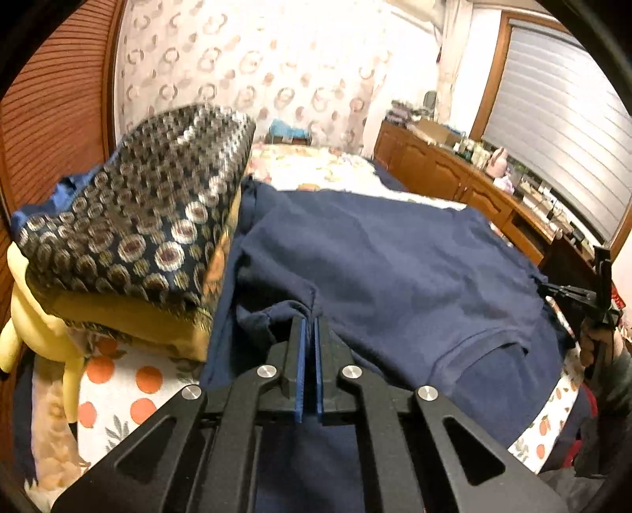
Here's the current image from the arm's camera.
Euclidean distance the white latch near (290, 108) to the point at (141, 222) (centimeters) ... White latch not found.
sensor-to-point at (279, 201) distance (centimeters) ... 22
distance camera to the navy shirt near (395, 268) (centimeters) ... 21
